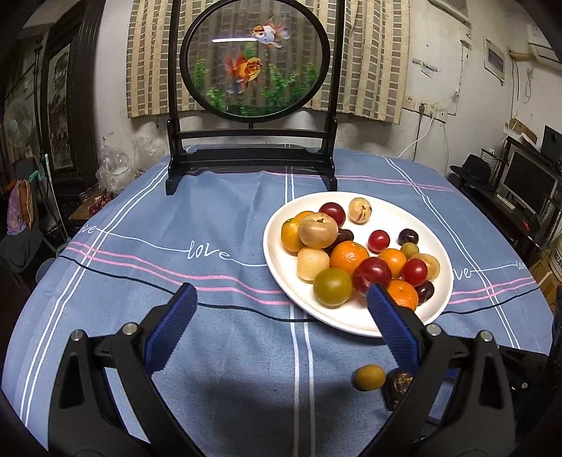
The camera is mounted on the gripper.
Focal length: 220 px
Query: What's the depth to the large orange fruit at (x=348, y=254)?
(a) 22.1 cm (b) 10.7 cm
Result: a
Query: Tell me the width of the tan round fruit at (x=317, y=229) in the real world.
(a) 4.3 cm (b) 2.6 cm
Result: a
Query: depth from camera for the tan round fruit at (x=317, y=229)
(a) 32.9 cm (b) 21.9 cm
Result: b
Query: Tell me the distance from the viewpoint to the red fruit at (x=373, y=270).
(a) 31.0 cm (b) 18.1 cm
Result: b
